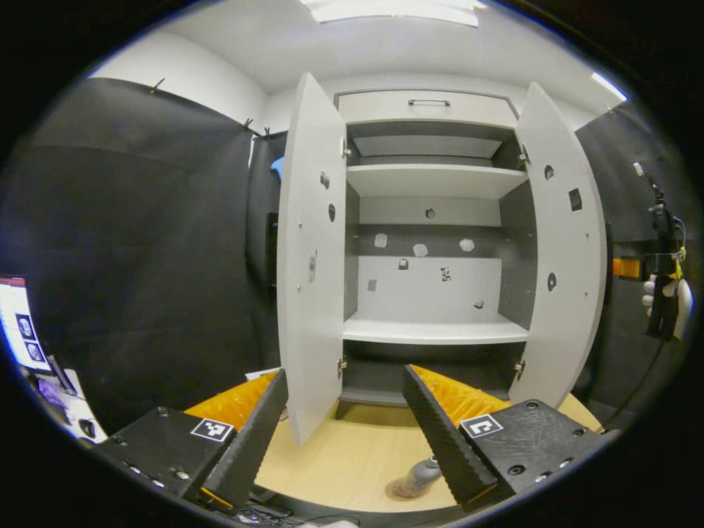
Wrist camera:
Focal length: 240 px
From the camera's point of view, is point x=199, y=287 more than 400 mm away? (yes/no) Yes
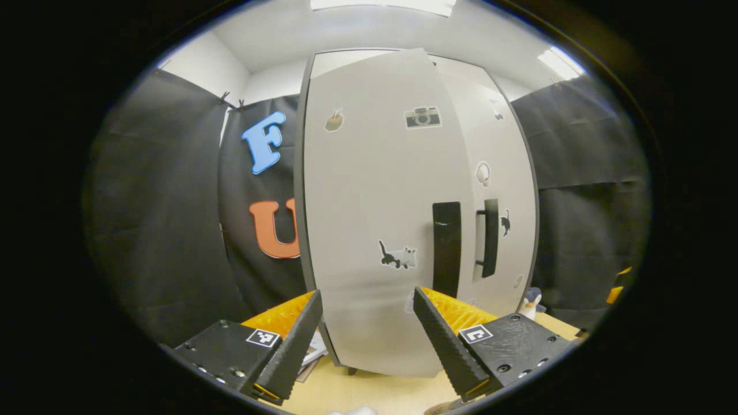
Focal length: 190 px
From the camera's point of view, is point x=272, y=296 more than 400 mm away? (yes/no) Yes
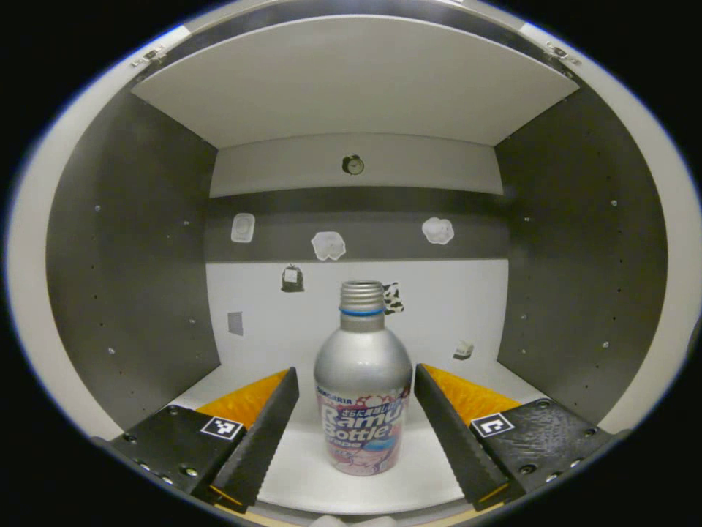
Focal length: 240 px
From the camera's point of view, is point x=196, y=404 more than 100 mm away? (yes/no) Yes
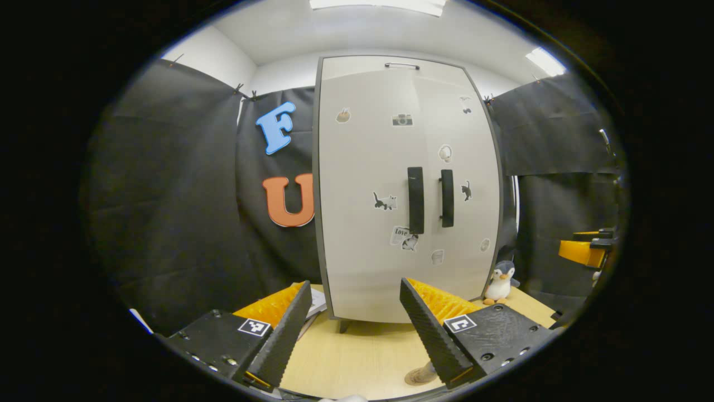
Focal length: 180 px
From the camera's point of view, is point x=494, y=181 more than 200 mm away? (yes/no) Yes
